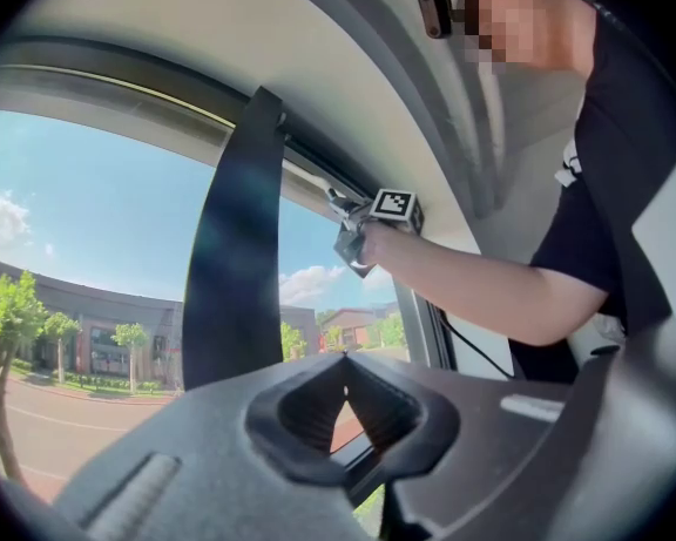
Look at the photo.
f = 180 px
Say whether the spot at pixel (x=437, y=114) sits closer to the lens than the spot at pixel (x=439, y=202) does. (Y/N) Y
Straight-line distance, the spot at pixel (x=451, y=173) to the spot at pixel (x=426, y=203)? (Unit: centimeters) 33.4 cm
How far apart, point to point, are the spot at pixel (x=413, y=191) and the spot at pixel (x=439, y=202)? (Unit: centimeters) 15.7 cm
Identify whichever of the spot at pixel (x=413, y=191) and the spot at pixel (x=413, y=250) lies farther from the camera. the spot at pixel (x=413, y=191)
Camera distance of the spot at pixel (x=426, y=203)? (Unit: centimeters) 85.5 cm
